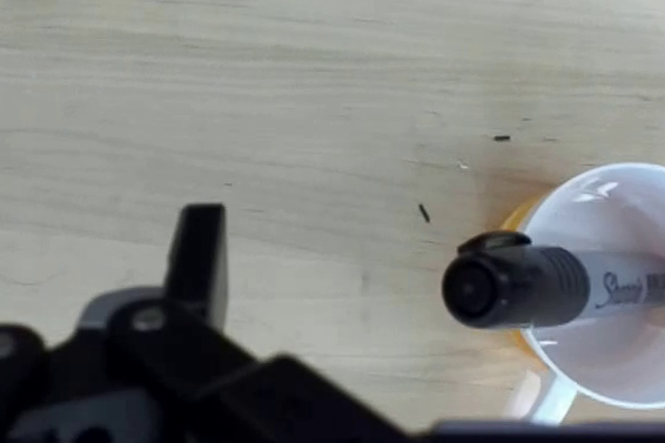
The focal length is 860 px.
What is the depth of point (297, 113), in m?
0.35
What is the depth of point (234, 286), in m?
0.34
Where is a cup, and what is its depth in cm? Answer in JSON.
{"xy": [637, 360], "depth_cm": 26.9}
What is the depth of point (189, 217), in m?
0.15
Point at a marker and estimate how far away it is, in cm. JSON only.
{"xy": [516, 286], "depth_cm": 21.1}
